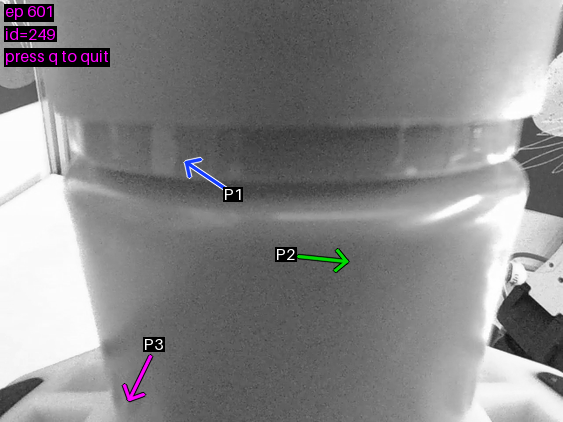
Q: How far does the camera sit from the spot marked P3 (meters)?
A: 0.058
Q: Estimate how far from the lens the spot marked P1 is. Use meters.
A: 0.047
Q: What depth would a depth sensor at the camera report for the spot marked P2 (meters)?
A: 0.046
